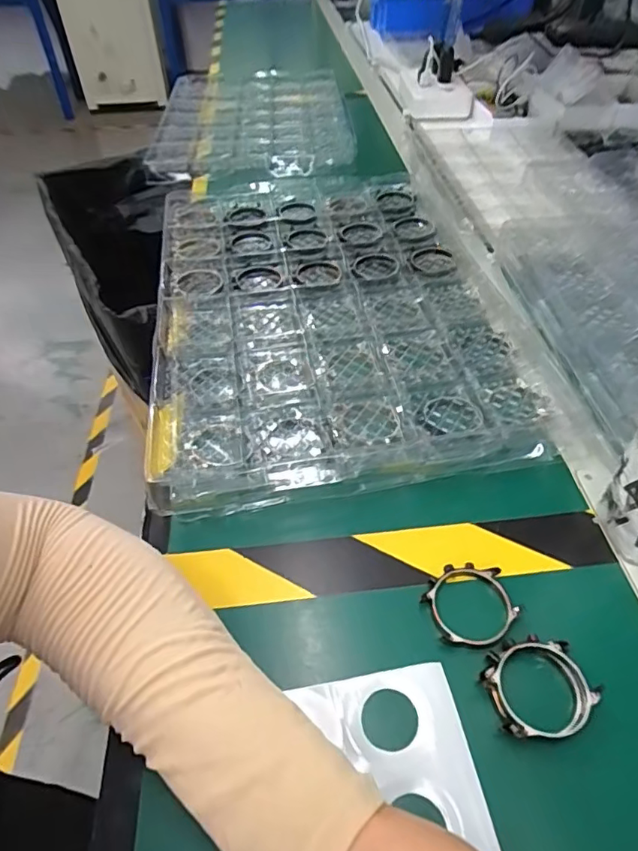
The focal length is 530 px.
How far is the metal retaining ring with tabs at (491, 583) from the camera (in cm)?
30.6
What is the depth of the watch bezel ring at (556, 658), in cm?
26.8
